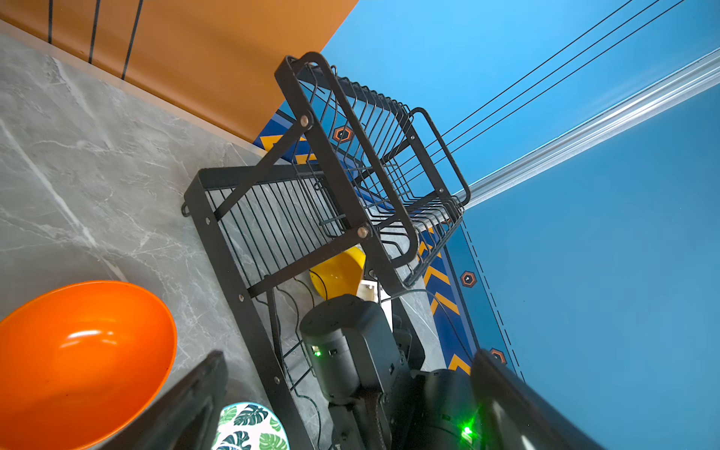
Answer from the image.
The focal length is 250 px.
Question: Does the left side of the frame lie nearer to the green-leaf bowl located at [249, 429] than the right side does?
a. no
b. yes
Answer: b

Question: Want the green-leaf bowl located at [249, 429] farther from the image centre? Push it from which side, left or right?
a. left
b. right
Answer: b

